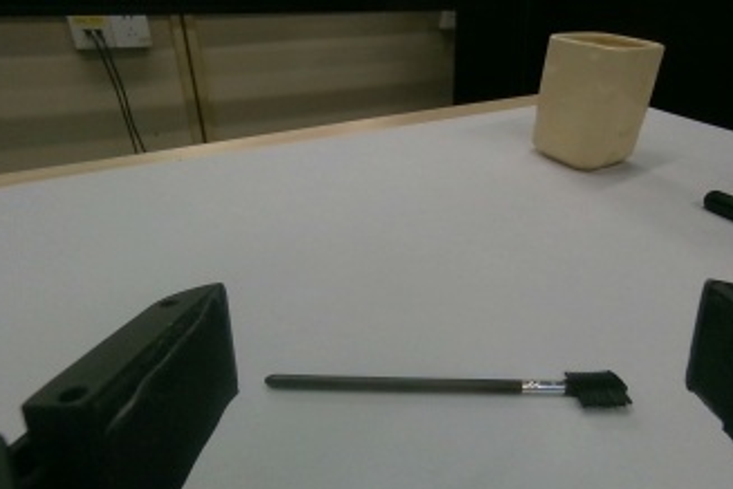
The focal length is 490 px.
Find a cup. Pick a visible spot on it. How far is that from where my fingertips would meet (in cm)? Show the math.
Where the fingertips would meet: at (454, 302), depth ≈ 11.4 cm
Cup: at (601, 66), depth ≈ 40.5 cm
Ahead = object depth - fingertip depth = 40.5 - 11.4 = 29.1 cm
Right of the fingertips ≈ 14.8 cm
Down from the fingertips ≈ -17.8 cm
Total distance = sqrt(ahead^2 + right^2 + down^2) = sqrt(29.1^2 + 14.8^2 + (-17.8)^2) = 37.2 cm
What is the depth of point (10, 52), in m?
1.117
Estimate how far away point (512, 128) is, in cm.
55.6
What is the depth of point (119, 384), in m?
0.062
